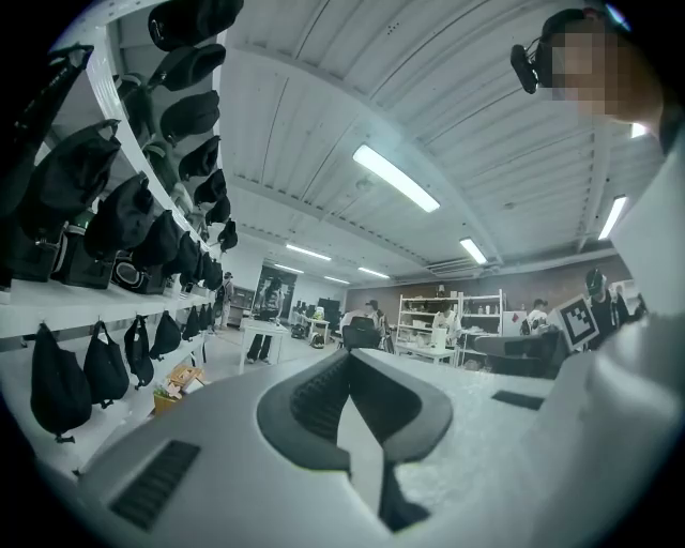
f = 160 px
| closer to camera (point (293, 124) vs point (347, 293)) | Point (293, 124) |
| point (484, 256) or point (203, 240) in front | Point (203, 240) |
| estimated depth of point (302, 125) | 133 cm |
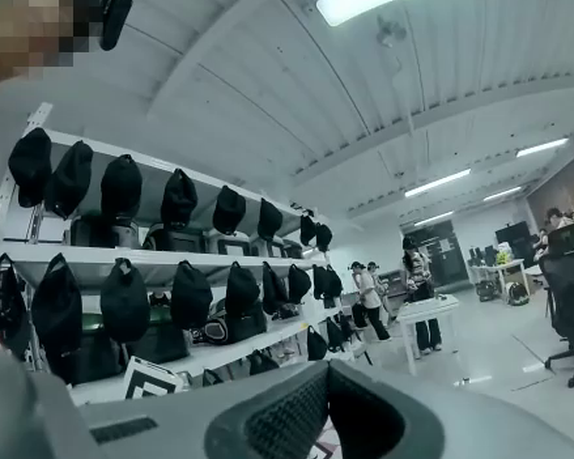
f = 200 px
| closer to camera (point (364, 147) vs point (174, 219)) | Point (174, 219) |
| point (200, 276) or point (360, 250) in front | Point (200, 276) |
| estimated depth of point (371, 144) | 219 cm |
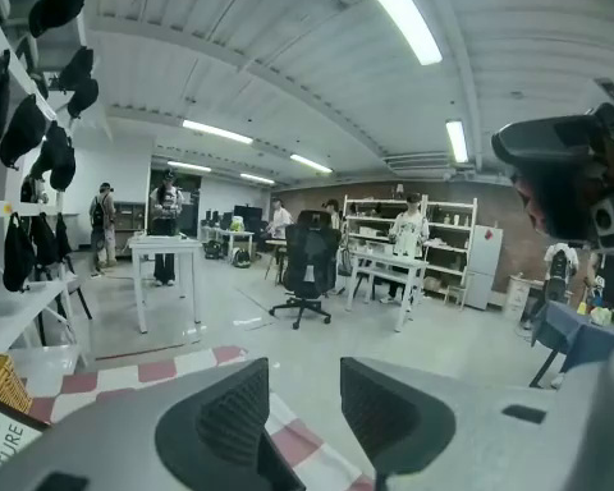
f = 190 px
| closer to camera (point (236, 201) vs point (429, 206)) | Point (429, 206) |
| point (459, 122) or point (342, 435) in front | Point (342, 435) |
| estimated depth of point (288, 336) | 158 cm |
